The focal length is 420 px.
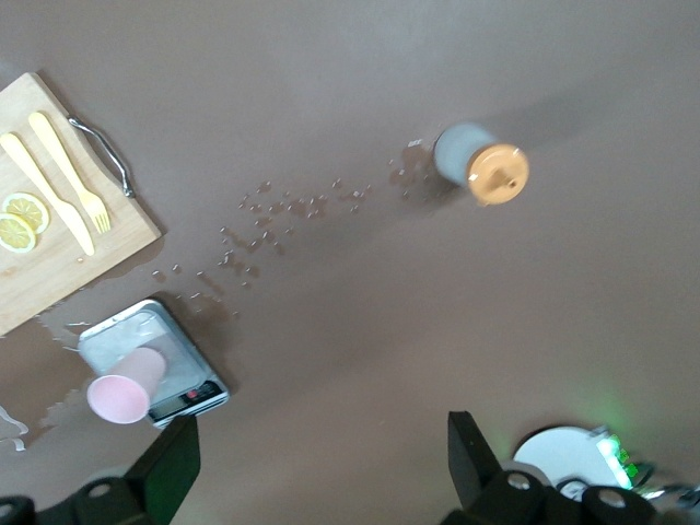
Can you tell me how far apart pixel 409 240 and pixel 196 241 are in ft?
0.968

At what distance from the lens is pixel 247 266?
600 mm

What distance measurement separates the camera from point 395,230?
0.573m

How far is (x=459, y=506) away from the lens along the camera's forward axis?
29.96 inches

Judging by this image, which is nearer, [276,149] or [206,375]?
[276,149]

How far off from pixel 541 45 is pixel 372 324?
0.417m

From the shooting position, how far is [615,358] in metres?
0.639

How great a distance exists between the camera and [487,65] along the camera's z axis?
19.41 inches

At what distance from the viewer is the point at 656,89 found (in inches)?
19.52

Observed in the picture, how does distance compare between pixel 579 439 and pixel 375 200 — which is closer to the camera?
pixel 375 200

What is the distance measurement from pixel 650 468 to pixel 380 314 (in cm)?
52.4

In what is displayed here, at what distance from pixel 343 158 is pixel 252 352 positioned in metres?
0.329

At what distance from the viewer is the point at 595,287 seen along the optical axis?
1.955 ft

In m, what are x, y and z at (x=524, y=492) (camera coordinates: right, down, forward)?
(0.041, 0.054, 0.099)

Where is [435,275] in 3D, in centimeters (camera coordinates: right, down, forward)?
(11.7, 1.5, 59.6)

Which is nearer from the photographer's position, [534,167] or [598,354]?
[534,167]

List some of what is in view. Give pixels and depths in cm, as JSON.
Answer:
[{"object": "sauce bottle", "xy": [480, 164], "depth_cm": 38.2}]

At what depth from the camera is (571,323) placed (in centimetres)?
61.8
